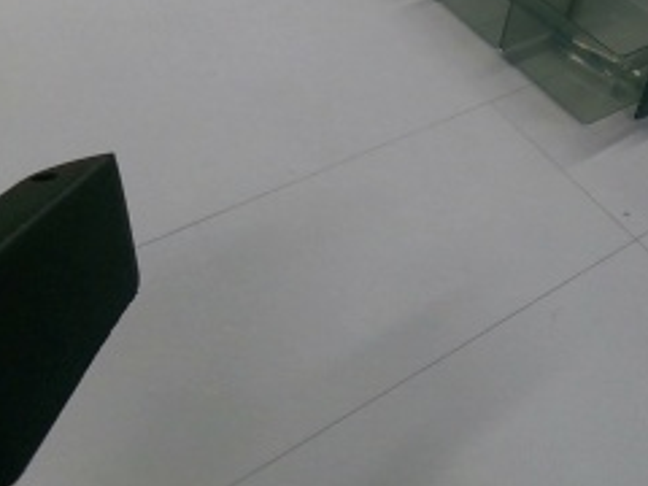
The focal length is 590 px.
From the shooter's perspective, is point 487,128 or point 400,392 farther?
point 487,128

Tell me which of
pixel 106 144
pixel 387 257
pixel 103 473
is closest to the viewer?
pixel 103 473

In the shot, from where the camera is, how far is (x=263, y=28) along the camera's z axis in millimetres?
298

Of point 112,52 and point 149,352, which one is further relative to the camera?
point 112,52

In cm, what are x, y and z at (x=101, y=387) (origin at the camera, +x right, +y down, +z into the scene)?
(-6.8, 4.5, 18.8)

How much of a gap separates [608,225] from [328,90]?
5.39 inches

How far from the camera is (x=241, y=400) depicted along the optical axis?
185 mm

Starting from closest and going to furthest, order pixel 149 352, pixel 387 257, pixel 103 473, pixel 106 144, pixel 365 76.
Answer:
pixel 103 473 → pixel 149 352 → pixel 387 257 → pixel 106 144 → pixel 365 76

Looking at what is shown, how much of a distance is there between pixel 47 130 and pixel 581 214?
22.4 centimetres

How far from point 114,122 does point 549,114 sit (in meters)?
0.195

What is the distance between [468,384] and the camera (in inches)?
7.36

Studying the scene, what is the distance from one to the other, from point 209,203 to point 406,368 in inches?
3.91

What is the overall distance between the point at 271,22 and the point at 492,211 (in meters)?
0.157

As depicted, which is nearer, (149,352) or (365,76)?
(149,352)

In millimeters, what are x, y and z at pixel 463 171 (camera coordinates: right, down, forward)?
(59, -30, 242)

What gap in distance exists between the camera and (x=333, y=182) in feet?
0.780

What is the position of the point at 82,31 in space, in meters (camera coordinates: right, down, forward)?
(-0.118, -0.105, 0.294)

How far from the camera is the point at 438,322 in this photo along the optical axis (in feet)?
0.656

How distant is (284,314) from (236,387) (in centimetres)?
2.9

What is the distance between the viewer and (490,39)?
291 mm

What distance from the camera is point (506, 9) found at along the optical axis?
270 millimetres

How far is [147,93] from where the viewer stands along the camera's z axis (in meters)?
0.268

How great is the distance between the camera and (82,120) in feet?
0.846
